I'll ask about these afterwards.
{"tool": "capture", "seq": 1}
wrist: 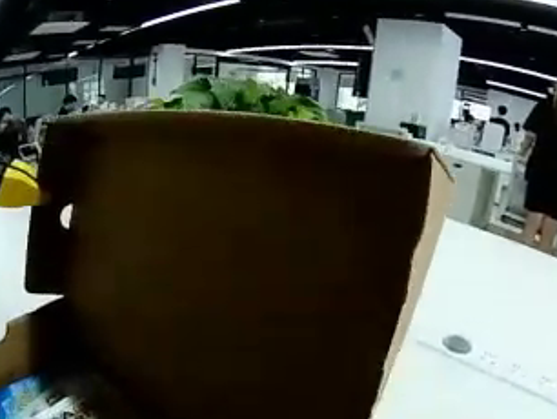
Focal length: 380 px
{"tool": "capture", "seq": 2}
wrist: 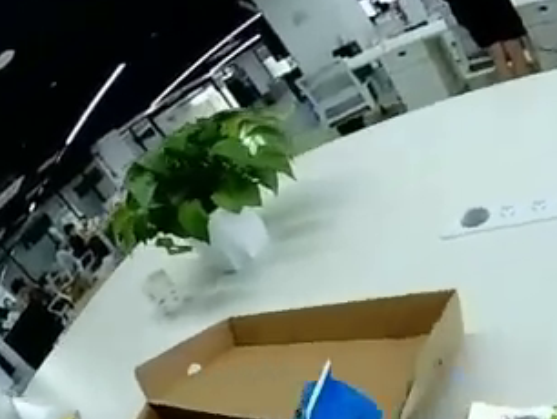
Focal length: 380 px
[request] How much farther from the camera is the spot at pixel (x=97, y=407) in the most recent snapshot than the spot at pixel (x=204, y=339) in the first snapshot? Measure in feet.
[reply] 1.5 feet
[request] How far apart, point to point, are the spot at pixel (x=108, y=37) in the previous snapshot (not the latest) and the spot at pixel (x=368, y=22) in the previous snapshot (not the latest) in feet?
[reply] roughly 14.1 feet
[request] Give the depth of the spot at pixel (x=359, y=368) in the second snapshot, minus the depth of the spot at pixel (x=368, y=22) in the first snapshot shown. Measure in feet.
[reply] -16.5 feet
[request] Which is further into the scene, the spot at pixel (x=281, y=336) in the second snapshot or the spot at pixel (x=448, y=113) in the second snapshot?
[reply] the spot at pixel (x=448, y=113) in the second snapshot
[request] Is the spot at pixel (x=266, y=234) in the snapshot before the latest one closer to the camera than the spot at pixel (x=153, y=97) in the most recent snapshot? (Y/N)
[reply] Y
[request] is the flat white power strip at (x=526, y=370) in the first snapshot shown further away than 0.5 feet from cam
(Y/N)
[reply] Y
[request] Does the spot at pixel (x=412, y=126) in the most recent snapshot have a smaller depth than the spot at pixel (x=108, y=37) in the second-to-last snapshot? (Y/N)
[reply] Y
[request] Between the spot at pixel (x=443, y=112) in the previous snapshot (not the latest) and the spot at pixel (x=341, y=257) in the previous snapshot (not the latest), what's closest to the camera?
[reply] the spot at pixel (x=341, y=257) in the previous snapshot (not the latest)
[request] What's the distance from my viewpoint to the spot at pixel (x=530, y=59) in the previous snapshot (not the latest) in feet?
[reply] roughly 16.2 feet
